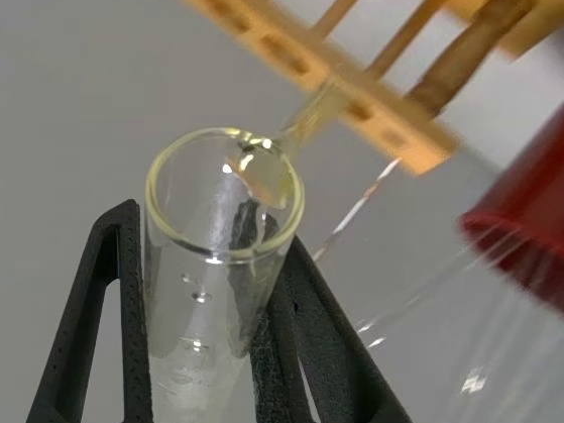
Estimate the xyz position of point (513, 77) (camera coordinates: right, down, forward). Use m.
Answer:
(0.111, -0.066, 0.360)

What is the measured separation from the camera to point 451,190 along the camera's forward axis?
1.550 ft

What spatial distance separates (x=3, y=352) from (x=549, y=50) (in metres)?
0.369

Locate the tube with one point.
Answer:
(205, 313)

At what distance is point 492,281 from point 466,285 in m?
0.017

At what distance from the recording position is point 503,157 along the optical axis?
45.1 cm

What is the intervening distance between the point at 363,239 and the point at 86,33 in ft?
0.795

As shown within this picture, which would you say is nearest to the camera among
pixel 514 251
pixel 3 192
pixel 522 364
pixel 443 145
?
pixel 443 145

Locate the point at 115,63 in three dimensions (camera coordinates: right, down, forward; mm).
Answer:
(-119, -106, 456)

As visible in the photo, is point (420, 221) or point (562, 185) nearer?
point (562, 185)

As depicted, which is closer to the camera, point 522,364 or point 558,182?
point 558,182

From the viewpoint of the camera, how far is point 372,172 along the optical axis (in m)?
0.468

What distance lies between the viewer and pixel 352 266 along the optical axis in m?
0.461

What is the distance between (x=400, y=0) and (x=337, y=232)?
0.520 feet

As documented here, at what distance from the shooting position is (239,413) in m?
0.441

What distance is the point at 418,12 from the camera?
301 millimetres

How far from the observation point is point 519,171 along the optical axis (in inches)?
10.76

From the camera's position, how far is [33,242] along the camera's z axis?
1.437ft
